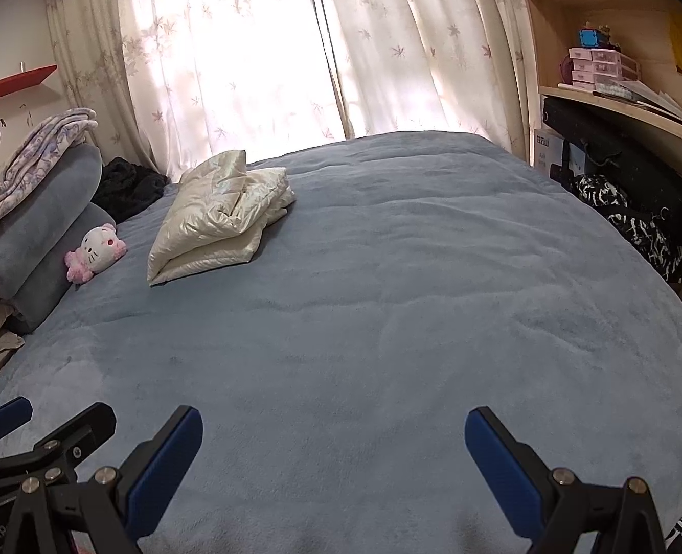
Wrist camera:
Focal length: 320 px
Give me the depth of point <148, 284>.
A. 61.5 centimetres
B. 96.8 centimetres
A.

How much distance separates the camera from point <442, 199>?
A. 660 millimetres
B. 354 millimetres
A.

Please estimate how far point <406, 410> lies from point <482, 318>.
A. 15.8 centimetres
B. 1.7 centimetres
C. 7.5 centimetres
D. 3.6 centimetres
A.

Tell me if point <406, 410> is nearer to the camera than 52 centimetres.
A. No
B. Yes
B.

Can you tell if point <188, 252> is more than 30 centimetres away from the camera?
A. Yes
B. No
A.

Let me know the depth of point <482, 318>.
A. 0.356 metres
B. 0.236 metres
A.

